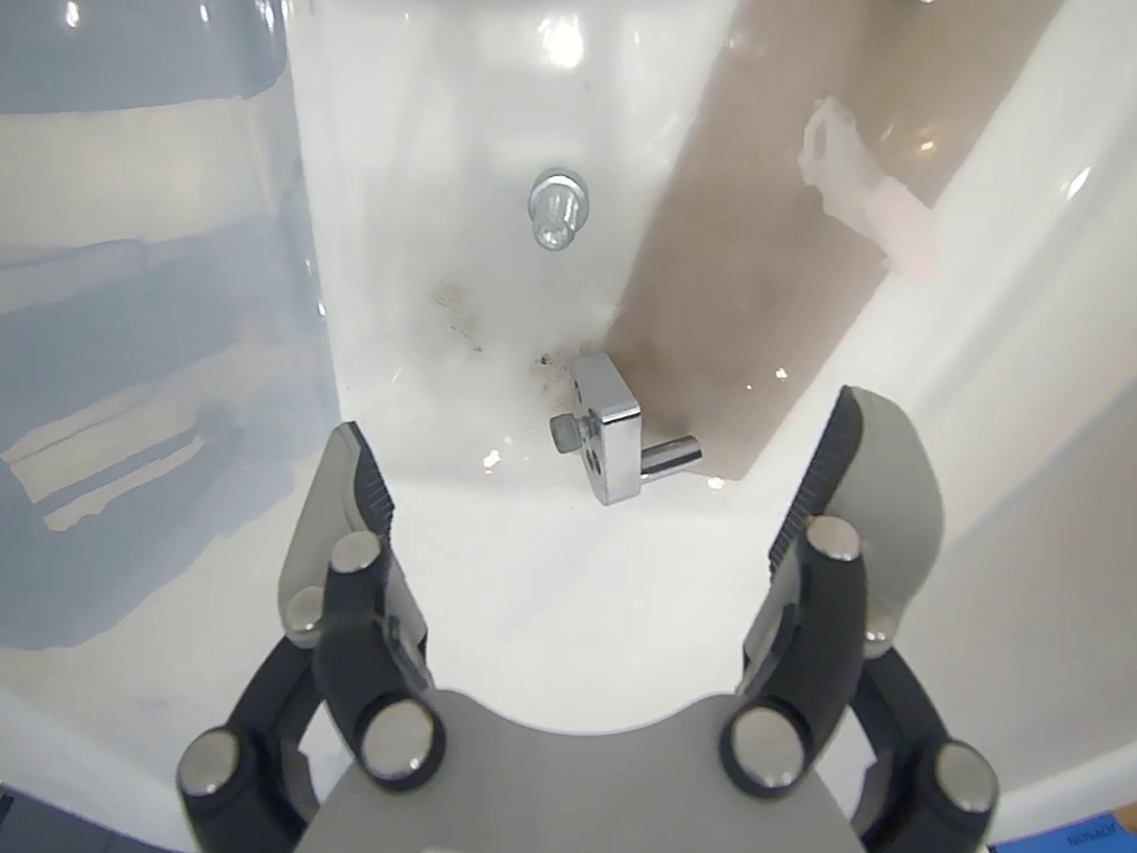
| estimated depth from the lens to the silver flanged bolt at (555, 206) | 10.9 cm |
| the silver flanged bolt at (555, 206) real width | 1.3 cm |
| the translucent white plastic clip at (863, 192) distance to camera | 10.9 cm |
